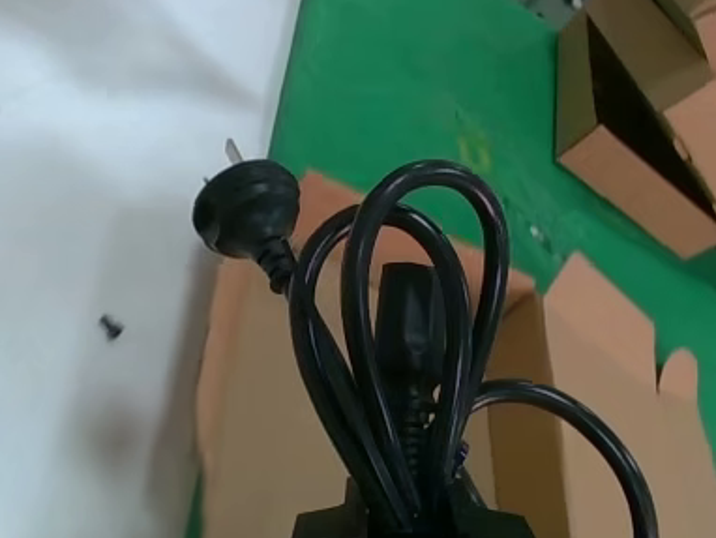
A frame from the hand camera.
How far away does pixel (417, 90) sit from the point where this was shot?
Its depth is about 61.4 centimetres.
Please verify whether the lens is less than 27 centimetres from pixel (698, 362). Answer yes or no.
No.
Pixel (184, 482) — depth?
The camera is 34.4 centimetres from pixel (184, 482).
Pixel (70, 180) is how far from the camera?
39.2 centimetres from the camera.
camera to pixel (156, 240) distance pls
Estimated at 40.3 centimetres.
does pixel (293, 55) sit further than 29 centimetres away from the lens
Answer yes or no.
Yes.
